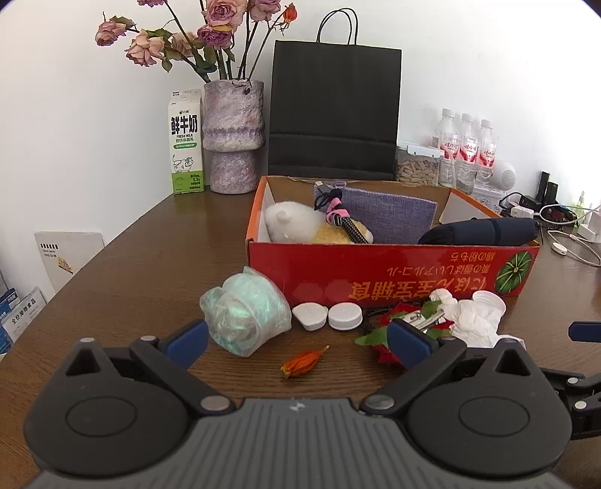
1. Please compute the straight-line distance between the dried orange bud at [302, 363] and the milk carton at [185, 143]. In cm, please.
53.3 cm
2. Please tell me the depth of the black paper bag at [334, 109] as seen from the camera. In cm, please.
49.5 cm
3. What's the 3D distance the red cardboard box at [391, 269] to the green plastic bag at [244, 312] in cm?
13.0 cm
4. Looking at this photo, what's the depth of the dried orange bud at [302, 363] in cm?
18.7 cm
